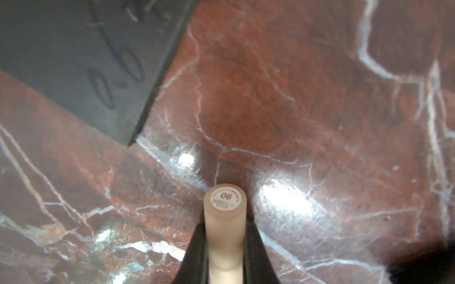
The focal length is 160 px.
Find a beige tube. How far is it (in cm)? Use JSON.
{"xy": [225, 198], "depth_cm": 7.5}
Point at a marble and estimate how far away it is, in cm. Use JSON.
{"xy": [304, 104], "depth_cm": 6.8}
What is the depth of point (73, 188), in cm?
9.5
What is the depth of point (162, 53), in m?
0.062
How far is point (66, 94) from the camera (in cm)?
7.1
